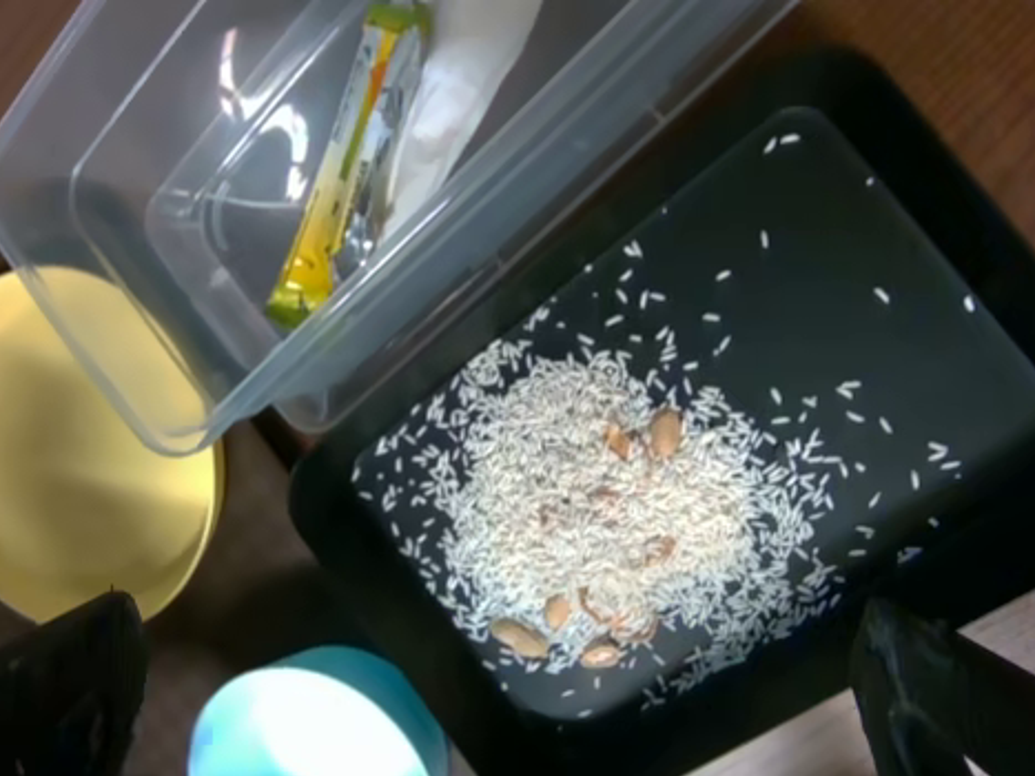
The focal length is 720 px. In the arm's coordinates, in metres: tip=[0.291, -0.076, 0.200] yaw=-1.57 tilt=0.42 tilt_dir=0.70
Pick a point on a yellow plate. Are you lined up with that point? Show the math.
Yellow plate: pixel (76, 511)
Where the gripper would land: (632, 429)
Error right in the picture ~ -0.288 m
Error up in the picture ~ -0.058 m
Picture right, in the arm's axes = (cos(yaw), sin(yaw)) = (cos(-1.57), sin(-1.57)) = (0.001, -1.000)
Picture up, in the arm's axes = (-sin(yaw), cos(yaw)) = (1.000, 0.001)
Move = error right * picture right + error up * picture up = -0.288 * (0.001, -1.000) + (-0.058) * (1.000, 0.001) = (-0.058, 0.288) m
Target = tip + move = (0.291, -0.076) + (-0.058, 0.288) = (0.233, 0.212) m
Length of the move = sqrt((-0.058)**2 + 0.288**2) = 0.294 m
Lined up (within 0.02 m)? 0.294 >= 0.02, so no
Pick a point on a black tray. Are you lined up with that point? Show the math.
Black tray: pixel (1000, 380)
Where the gripper would land: (632, 429)
Error right in the picture ~ 0.130 m
Error up in the picture ~ 0.024 m
Picture right, in the arm's axes = (cos(yaw), sin(yaw)) = (cos(-1.57), sin(-1.57)) = (0.001, -1.000)
Picture up, in the arm's axes = (-sin(yaw), cos(yaw)) = (1.000, 0.001)
Move = error right * picture right + error up * picture up = 0.130 * (0.001, -1.000) + 0.024 * (1.000, 0.001) = (0.024, -0.130) m
Target = tip + move = (0.291, -0.076) + (0.024, -0.130) = (0.315, -0.206) m
Length of the move = sqrt(0.024**2 + (-0.130)**2) = 0.132 m
Lined up (within 0.02 m)? 0.132 >= 0.02, so no
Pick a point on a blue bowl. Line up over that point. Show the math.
Blue bowl: pixel (315, 728)
Where the gripper would land: (632, 429)
Error right in the picture ~ -0.149 m
Error up in the picture ~ -0.157 m
Picture right, in the arm's axes = (cos(yaw), sin(yaw)) = (cos(-1.57), sin(-1.57)) = (0.001, -1.000)
Picture up, in the arm's axes = (-sin(yaw), cos(yaw)) = (1.000, 0.001)
Move = error right * picture right + error up * picture up = -0.149 * (0.001, -1.000) + (-0.157) * (1.000, 0.001) = (-0.157, 0.149) m
Target = tip + move = (0.291, -0.076) + (-0.157, 0.149) = (0.134, 0.073) m
Length of the move = sqrt((-0.157)**2 + 0.149**2) = 0.216 m
Lined up before the move (within 0.02 m)? 0.216 >= 0.02, so no
